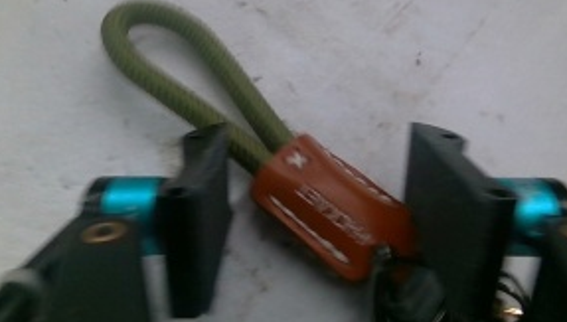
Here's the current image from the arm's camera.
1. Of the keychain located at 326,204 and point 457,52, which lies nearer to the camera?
It looks like the keychain located at 326,204 is nearer.
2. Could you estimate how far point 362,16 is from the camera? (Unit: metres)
That's 0.14 metres.
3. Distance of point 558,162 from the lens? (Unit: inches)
Around 5 inches.
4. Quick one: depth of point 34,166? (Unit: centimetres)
It's roughly 11 centimetres from the lens.
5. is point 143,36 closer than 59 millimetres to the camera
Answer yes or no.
no
